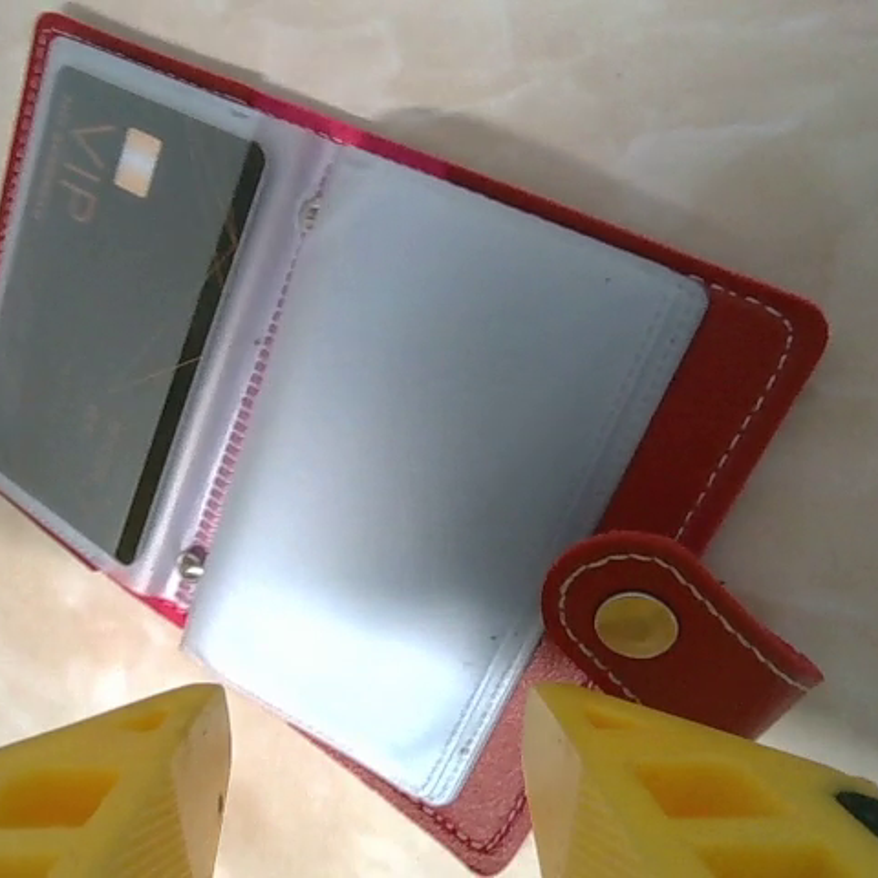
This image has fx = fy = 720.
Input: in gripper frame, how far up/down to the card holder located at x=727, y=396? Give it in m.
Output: up by 0.038 m
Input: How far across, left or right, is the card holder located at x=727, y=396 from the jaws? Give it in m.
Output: right by 0.046 m
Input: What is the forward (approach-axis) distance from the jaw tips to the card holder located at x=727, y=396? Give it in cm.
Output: 1.8 cm
